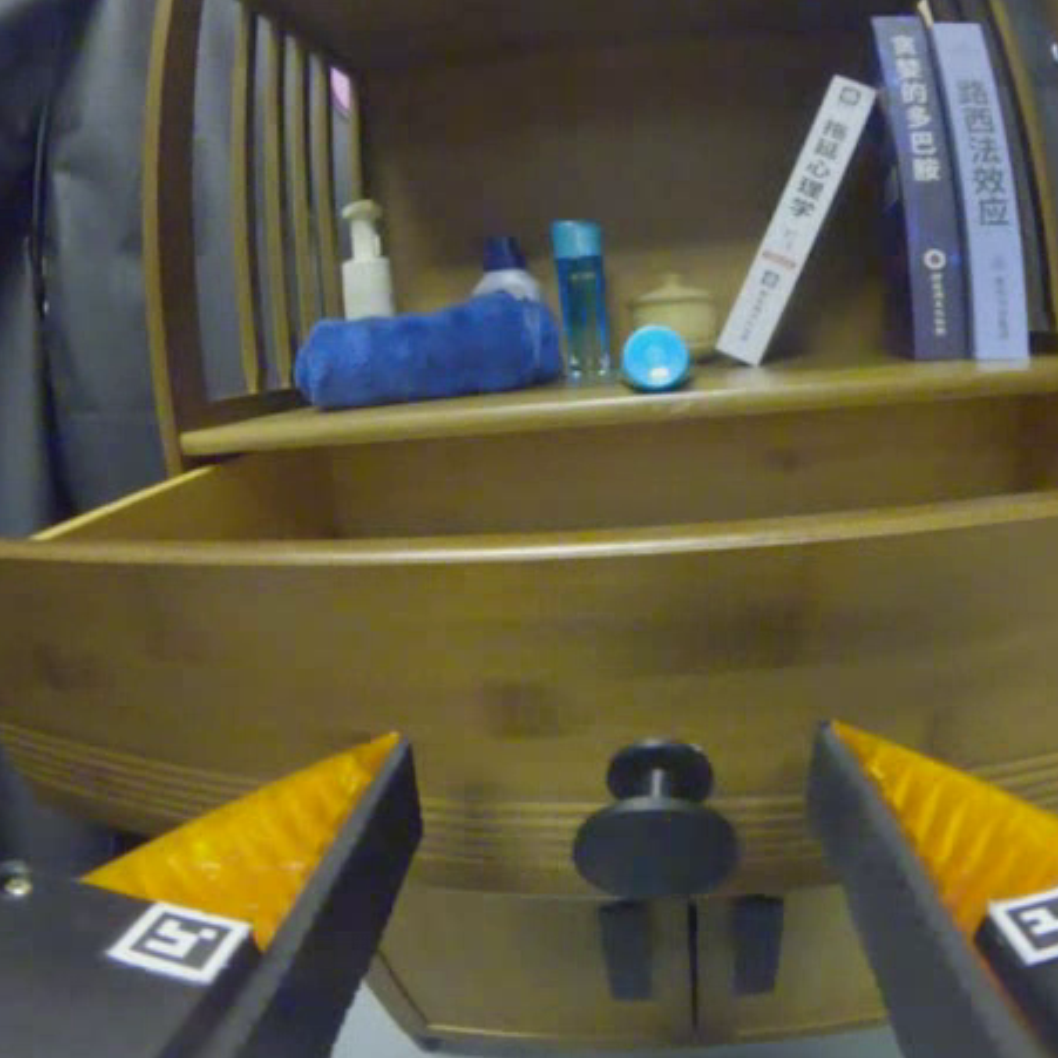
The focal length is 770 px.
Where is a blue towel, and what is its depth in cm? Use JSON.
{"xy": [486, 346], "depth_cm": 48.2}
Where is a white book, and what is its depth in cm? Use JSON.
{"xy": [841, 123], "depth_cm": 49.0}
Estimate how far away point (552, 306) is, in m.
0.71
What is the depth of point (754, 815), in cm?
17.1
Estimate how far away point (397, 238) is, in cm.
71.0
